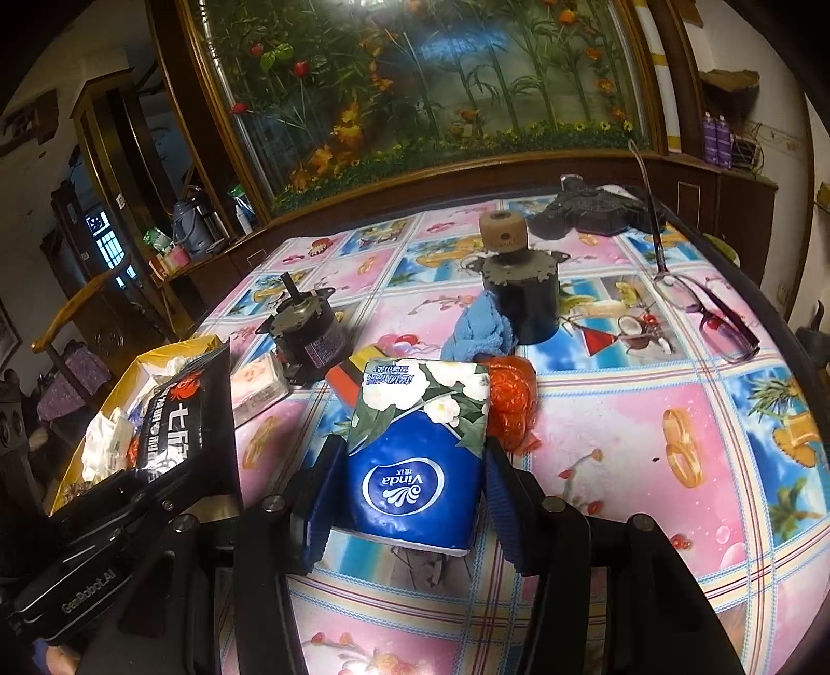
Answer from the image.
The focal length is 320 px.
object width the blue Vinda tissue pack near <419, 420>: 48 millimeters
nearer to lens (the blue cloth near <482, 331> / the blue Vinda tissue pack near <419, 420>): the blue Vinda tissue pack
